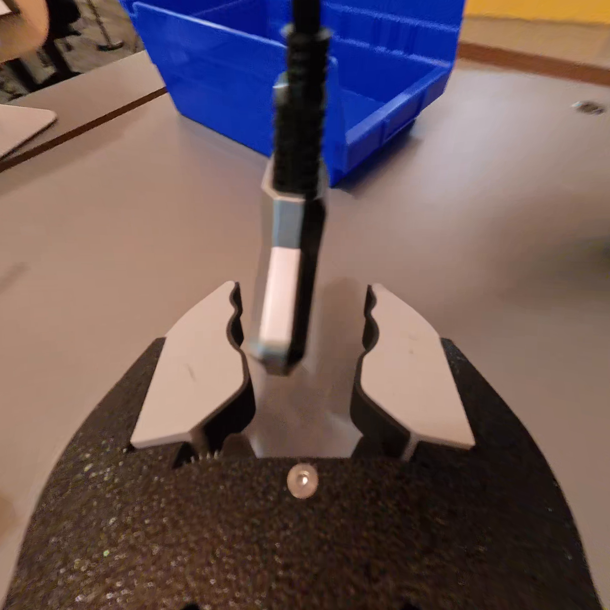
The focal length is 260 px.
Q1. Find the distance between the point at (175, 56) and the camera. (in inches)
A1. 10.5 inches.

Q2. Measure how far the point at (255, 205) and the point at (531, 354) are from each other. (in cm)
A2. 25.3 centimeters.

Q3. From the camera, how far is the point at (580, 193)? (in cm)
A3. 25.1 centimeters.

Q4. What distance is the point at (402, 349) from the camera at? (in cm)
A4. 8.4 centimeters.

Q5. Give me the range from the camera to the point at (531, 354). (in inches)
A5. 6.7 inches.

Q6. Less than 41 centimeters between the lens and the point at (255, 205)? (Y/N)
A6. Y.

